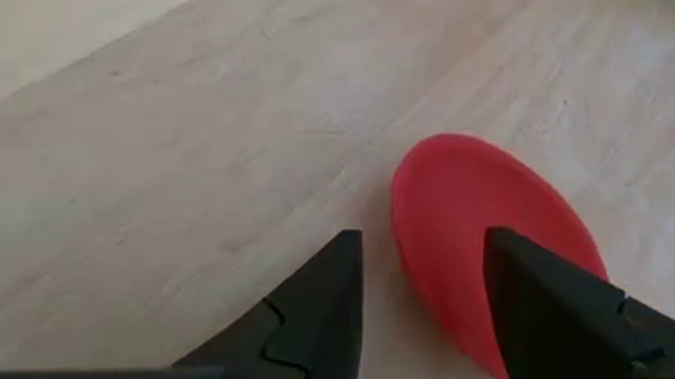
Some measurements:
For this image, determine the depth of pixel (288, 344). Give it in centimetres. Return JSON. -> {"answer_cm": 6.5}
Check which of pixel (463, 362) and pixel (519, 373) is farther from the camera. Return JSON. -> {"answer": "pixel (463, 362)"}
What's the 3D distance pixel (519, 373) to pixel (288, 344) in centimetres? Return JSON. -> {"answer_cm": 4.3}
